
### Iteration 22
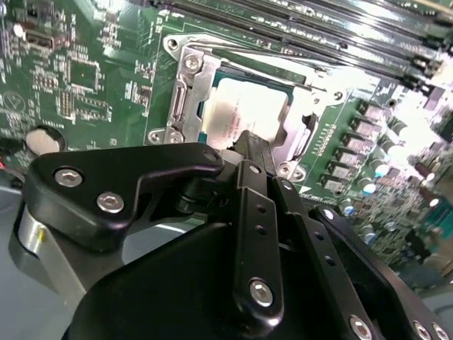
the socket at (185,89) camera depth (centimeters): 16.1
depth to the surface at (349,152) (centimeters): 17.7

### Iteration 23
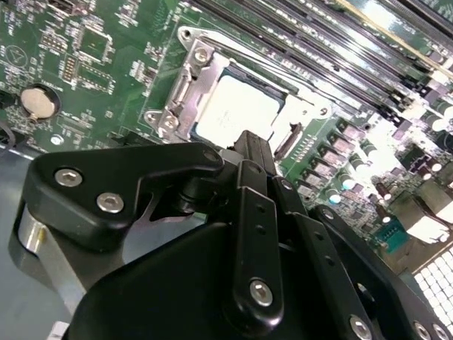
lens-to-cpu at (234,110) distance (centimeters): 17.8

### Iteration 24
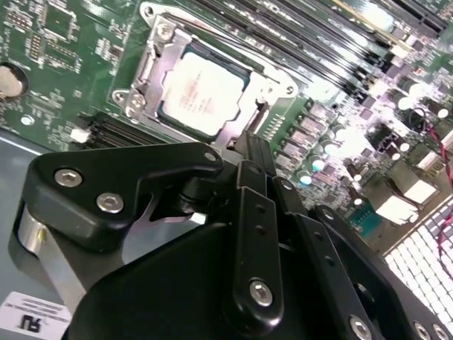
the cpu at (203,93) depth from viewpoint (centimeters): 18.0
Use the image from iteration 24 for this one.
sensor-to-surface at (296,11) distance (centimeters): 16.0
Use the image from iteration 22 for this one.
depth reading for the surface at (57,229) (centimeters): 7.0
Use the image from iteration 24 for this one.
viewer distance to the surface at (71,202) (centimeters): 6.7
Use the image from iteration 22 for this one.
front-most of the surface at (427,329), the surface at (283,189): surface at (427,329)
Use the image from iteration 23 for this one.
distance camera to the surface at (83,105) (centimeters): 18.8
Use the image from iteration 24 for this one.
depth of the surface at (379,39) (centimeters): 16.5
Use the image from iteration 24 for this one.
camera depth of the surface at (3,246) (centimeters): 15.1
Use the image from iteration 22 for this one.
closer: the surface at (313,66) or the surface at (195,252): surface at (195,252)
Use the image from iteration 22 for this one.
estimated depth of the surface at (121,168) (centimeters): 8.4
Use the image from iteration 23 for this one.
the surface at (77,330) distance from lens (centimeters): 5.0
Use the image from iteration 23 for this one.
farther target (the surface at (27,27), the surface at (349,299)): surface at (27,27)
